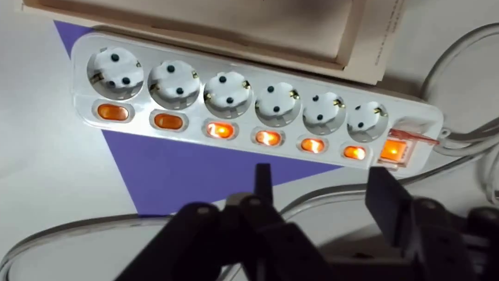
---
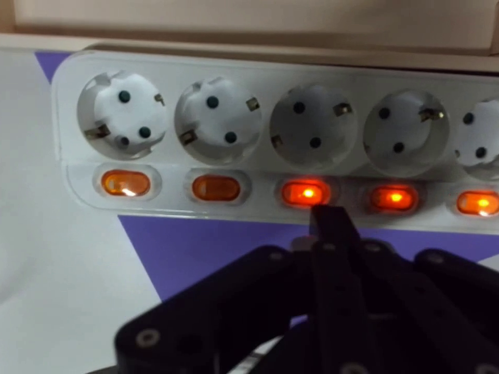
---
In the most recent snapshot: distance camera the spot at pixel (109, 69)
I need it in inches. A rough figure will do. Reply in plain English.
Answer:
Maybe 6 inches.
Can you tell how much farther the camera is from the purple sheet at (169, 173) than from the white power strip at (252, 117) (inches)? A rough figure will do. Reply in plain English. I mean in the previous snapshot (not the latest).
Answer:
I'd say 2 inches.
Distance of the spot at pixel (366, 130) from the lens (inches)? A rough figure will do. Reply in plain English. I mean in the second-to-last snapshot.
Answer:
Around 13 inches.
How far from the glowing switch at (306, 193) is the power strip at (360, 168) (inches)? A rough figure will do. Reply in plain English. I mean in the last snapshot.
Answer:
Roughly 1 inch.
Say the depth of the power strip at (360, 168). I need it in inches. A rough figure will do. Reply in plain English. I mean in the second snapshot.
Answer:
7 inches, roughly.
